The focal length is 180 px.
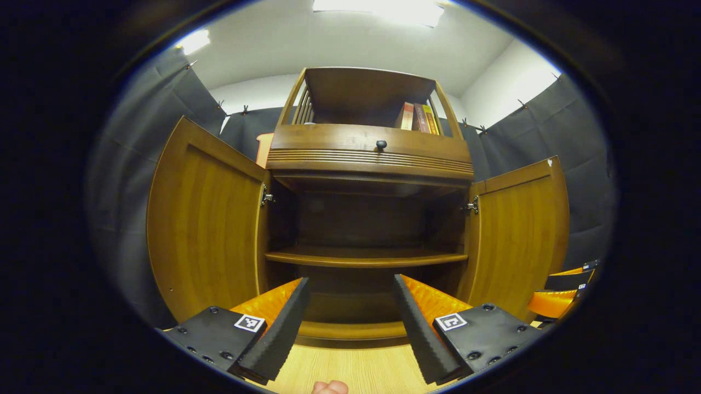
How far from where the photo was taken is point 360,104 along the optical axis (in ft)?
2.57

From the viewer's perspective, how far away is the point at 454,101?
179.1 centimetres

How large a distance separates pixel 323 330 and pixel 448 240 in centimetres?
50.8

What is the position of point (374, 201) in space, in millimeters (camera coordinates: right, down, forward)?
(112, 14, 723)

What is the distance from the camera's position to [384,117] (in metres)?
0.84

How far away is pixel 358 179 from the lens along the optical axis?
396 millimetres

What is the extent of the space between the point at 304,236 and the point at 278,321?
2.131 ft

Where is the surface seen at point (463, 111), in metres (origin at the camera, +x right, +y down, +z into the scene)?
(1.633, -1.402, 1.780)

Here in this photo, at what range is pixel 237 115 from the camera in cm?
99.4

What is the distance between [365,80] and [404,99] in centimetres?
22.8

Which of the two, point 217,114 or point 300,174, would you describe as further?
point 217,114

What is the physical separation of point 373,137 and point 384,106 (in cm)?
55.1

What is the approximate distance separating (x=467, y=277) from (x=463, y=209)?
8.75 inches

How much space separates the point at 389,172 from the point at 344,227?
398mm

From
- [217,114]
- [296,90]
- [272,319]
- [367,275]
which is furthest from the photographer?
[217,114]

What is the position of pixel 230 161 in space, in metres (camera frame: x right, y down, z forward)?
(-0.241, -0.087, 0.296)

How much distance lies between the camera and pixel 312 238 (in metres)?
0.70

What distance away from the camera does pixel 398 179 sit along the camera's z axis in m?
0.40

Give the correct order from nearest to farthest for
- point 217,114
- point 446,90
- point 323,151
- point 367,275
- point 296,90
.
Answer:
point 323,151 → point 296,90 → point 367,275 → point 217,114 → point 446,90

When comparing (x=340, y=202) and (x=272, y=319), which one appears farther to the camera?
(x=340, y=202)

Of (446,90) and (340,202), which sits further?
(446,90)

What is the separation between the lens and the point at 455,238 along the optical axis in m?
0.46

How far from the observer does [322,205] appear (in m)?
0.71
